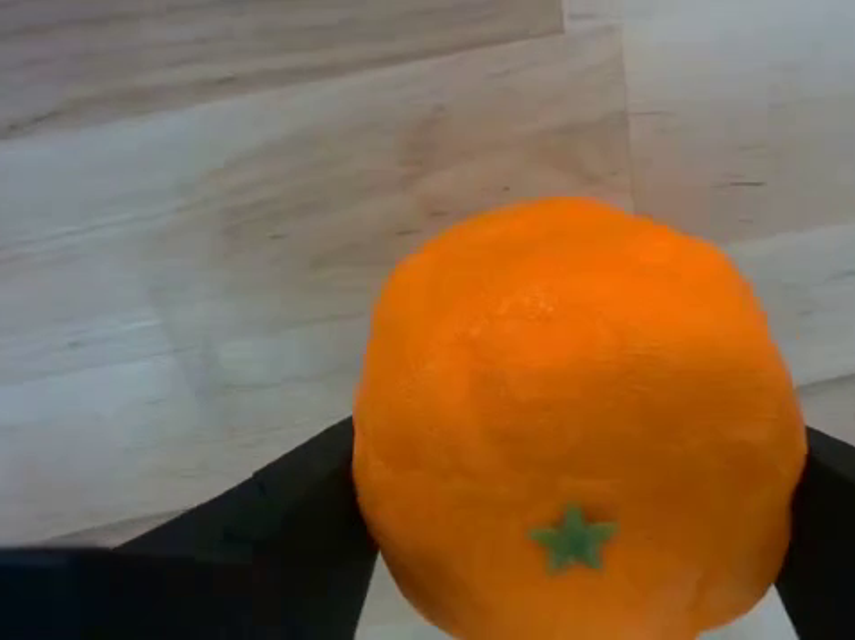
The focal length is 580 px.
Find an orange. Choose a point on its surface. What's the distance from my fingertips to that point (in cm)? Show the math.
Where the fingertips would meet: at (568, 425), depth ≈ 11.0 cm
Orange: at (582, 426), depth ≈ 7.2 cm
Forward = object depth − fingertip depth = 7.2 − 11.0 = -3.8 cm
Right of the fingertips ≈ -0.2 cm
Down from the fingertips ≈ -0.6 cm
Straight-line distance = √(forward² + right² + down²) = √((-3.8)² + (-0.2)² + (-0.6)²) = 3.9 cm
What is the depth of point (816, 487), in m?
0.080
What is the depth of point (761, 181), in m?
0.112
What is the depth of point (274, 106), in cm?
9.9
